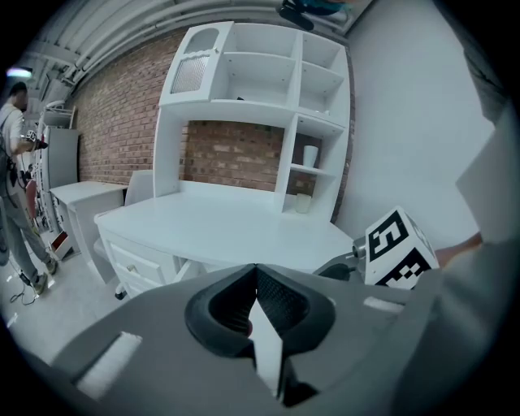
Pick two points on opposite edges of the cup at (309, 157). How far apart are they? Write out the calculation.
True size ≈ 11.3 cm
Edge pixels: (309, 167), (311, 146)
Size in pixels = √((311 − 309)² + (167 − 146)²) = 21 px
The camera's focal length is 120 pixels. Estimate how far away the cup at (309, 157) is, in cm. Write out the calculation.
Distance from the camera = focal length × true size / size in pixels = 120 × 11.3 / 21 = 64.6 cm
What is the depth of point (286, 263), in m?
0.275
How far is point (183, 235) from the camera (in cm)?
31.8
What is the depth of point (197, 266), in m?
0.336
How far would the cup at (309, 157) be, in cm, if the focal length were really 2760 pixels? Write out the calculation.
Distance from the camera = focal length × true size / size in pixels = 2760 × 11.3 / 21 = 1485.1 cm
